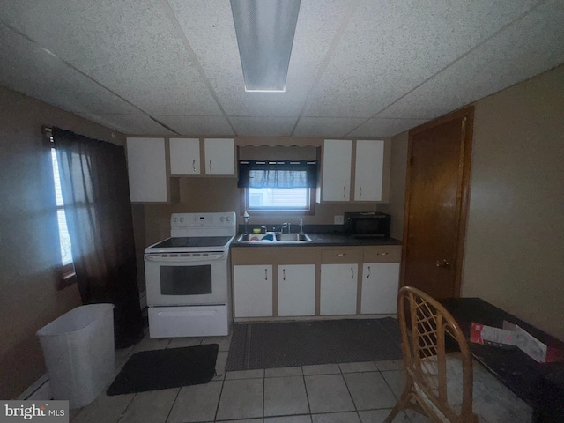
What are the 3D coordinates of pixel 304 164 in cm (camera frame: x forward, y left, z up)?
(286, -31, 64)

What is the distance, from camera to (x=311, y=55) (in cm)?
105

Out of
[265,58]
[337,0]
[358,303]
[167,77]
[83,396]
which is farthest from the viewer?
[358,303]

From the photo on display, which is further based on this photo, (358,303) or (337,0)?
(358,303)

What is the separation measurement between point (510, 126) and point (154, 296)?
3.21 metres

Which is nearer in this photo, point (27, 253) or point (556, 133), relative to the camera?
point (556, 133)

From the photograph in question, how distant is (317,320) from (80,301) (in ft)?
7.92

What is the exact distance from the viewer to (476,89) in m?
1.39

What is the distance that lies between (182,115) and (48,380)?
2.30 m

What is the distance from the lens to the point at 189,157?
256cm

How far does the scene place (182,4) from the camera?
772mm

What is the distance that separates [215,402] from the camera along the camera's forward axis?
1.55m

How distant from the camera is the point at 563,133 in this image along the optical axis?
1100 millimetres

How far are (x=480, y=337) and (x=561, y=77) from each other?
4.72ft

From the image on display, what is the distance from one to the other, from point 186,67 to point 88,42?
16.2 inches

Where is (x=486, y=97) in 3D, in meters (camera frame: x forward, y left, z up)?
(1.49, -1.45, 0.81)

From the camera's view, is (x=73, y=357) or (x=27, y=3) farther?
(x=73, y=357)

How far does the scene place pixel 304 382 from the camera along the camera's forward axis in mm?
1718

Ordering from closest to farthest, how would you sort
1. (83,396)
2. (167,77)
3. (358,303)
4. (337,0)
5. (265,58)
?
(337,0), (265,58), (167,77), (83,396), (358,303)

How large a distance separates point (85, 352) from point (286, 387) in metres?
1.51

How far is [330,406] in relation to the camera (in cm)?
151

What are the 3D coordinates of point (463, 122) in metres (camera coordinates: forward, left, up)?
(1.65, -1.43, 0.70)

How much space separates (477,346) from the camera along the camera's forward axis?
3.57ft
